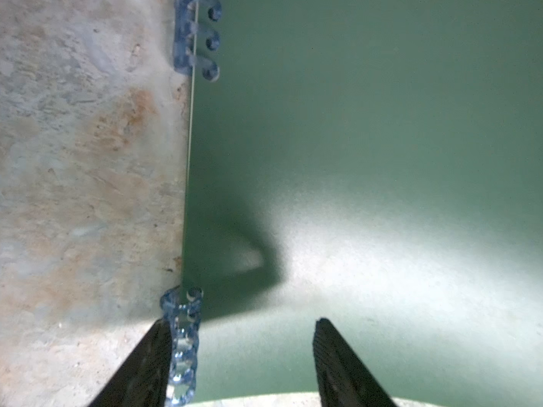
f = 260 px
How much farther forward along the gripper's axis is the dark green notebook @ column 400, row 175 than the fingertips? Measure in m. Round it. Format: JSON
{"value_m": 0.04}

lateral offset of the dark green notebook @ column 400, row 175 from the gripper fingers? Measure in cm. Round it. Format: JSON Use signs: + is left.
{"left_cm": -7}

